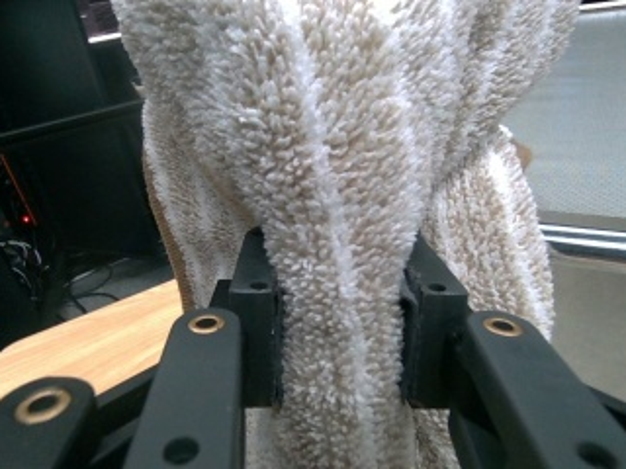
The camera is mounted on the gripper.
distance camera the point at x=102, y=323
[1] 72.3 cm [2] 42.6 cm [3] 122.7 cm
2
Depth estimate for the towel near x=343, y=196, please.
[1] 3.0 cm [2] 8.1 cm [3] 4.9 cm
2
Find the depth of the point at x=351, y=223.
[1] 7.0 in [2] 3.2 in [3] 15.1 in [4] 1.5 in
2
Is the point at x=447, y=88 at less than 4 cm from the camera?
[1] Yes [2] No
2
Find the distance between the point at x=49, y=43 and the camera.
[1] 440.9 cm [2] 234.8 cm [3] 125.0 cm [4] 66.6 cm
3
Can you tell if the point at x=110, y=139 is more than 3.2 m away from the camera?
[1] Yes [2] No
2
